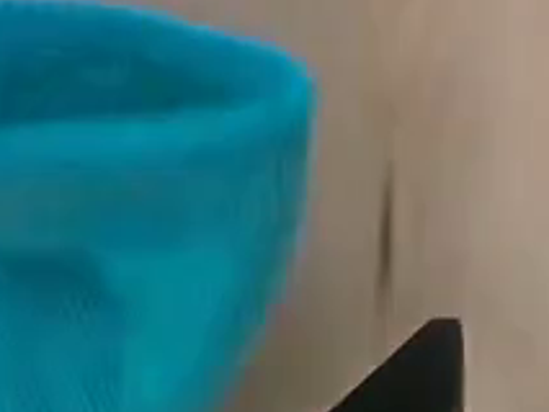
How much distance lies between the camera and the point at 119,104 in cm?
17.6

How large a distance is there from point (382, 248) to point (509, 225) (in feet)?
0.083

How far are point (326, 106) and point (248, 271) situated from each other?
4.0 centimetres

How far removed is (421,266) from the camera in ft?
0.522

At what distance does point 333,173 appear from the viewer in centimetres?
17.3

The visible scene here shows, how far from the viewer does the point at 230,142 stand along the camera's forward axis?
166 mm

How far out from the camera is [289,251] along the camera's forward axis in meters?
0.167

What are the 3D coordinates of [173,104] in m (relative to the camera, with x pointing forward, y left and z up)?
(0.173, 0.019, 0.020)

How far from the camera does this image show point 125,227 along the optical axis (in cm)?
17.0

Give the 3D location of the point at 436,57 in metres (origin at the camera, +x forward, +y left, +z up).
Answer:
(0.173, -0.034, 0.031)

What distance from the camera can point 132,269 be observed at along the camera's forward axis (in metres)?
0.171

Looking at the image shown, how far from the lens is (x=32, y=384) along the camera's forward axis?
173 mm

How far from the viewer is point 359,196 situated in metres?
0.169

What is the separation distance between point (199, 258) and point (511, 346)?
2.43 inches

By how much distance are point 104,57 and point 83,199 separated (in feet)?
0.096

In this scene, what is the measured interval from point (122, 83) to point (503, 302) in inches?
3.44

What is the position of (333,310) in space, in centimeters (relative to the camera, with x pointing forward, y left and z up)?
(16.3, -1.2, -2.0)

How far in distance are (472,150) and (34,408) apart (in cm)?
9.8
